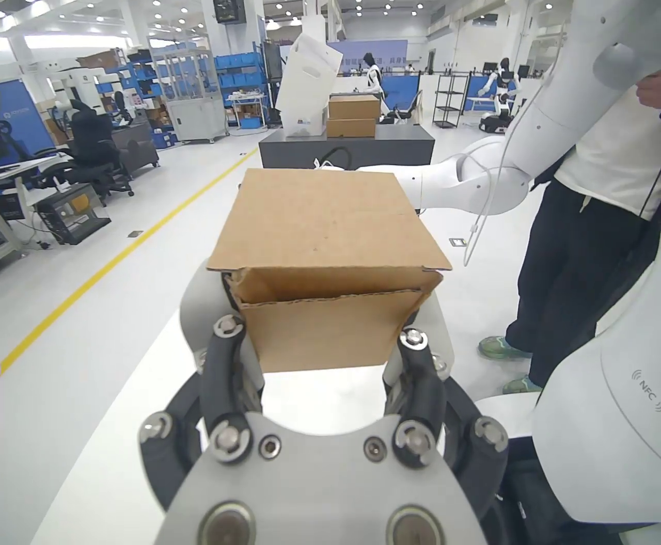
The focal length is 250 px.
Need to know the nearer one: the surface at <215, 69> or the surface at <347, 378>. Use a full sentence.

Between the surface at <215, 69> and the surface at <347, 378>, the one that comes first in depth is the surface at <347, 378>.

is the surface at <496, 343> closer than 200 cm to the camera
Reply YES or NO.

YES

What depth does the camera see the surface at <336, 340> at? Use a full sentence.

Looking through the camera, the surface at <336, 340> is about 11.7 cm away.

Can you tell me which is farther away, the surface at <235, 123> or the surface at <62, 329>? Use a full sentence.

From the camera's viewpoint, the farther of the surface at <235, 123> and the surface at <62, 329> is the surface at <235, 123>.

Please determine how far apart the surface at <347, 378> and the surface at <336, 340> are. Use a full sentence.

The surface at <347, 378> and the surface at <336, 340> are 38.7 cm apart.

